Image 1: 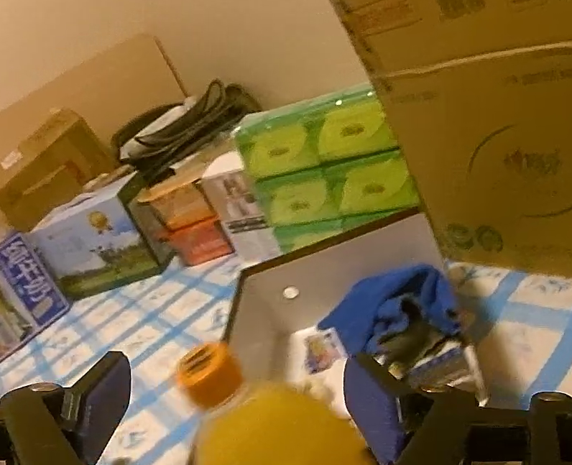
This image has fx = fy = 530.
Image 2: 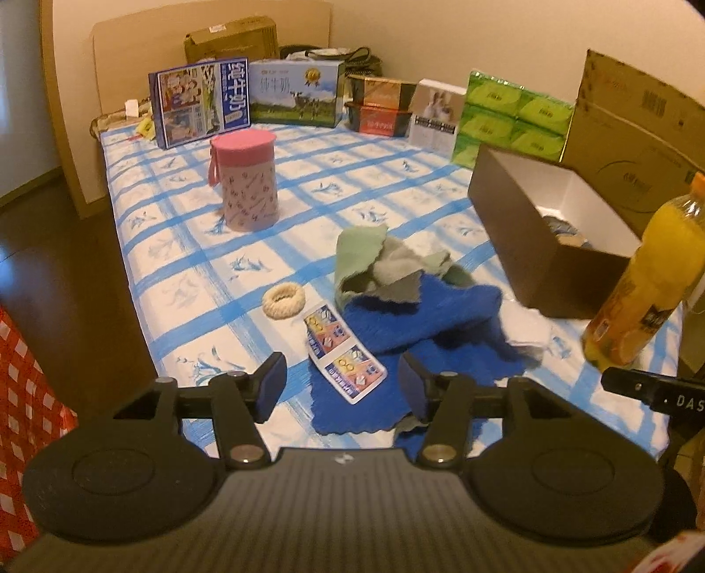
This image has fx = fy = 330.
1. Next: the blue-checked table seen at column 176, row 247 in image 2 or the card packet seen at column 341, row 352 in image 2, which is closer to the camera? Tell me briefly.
Going with the card packet.
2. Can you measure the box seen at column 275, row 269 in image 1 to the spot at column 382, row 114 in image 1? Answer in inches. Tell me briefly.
9.6in
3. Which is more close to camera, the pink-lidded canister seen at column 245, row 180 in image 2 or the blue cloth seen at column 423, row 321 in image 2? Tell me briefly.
The blue cloth.
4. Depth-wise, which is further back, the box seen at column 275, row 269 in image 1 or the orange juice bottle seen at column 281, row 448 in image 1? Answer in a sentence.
The box is the more distant one.
